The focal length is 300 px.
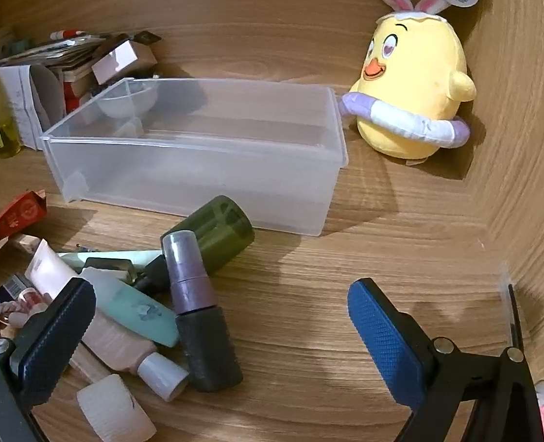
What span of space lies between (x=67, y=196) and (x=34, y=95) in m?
0.17

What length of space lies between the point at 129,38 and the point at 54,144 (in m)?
0.22

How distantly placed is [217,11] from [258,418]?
453 mm

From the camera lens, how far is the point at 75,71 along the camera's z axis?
0.31 meters

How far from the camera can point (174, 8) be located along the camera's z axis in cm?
33.6

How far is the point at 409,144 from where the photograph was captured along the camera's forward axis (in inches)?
11.13

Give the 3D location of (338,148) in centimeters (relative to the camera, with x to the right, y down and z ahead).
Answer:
(4.9, -5.1, 20.9)

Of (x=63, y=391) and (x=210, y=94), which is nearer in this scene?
(x=63, y=391)

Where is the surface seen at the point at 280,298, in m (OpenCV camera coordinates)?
(0.006, 0.053, 0.199)

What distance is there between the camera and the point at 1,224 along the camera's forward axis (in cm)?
16.8

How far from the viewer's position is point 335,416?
141 mm

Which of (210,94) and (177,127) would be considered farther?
(177,127)

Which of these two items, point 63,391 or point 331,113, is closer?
point 63,391

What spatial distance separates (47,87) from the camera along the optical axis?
28.7 centimetres

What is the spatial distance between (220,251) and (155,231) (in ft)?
0.26

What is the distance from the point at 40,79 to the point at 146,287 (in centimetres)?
32.5

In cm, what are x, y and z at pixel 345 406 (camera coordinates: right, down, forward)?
(4.6, 10.6, 14.5)

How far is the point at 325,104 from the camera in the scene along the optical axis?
0.32m

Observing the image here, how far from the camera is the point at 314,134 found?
13.49 inches

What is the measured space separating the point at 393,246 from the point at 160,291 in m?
0.18

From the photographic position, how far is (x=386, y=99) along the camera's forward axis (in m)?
0.27

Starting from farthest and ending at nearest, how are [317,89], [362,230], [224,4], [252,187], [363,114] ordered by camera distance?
[224,4], [317,89], [363,114], [362,230], [252,187]

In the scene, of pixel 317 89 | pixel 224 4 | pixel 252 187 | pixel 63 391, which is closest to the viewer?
pixel 63 391
